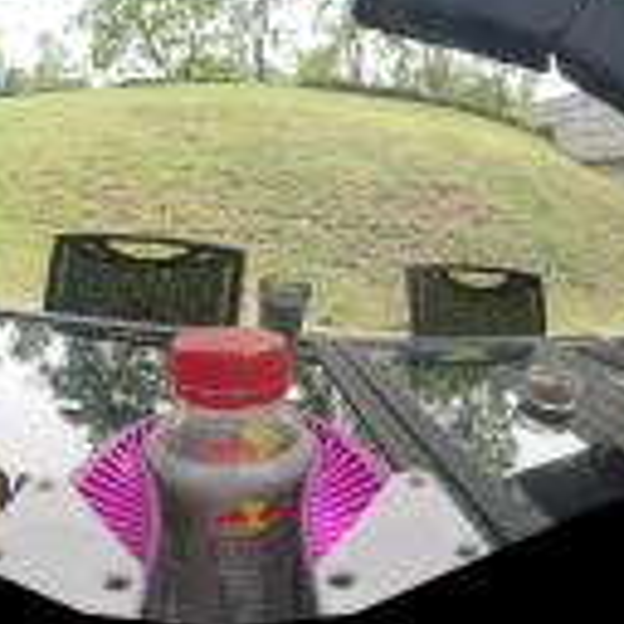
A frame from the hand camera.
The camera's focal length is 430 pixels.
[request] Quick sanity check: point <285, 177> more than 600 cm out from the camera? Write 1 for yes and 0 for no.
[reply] 0
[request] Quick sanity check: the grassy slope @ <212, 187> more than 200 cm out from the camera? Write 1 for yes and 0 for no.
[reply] 1
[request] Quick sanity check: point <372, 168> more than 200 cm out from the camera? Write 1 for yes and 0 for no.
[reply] 1
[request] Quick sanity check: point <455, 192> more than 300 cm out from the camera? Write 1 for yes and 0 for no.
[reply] 1
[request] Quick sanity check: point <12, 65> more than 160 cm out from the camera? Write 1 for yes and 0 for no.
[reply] 1
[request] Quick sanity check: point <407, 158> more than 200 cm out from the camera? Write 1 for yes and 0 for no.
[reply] 1
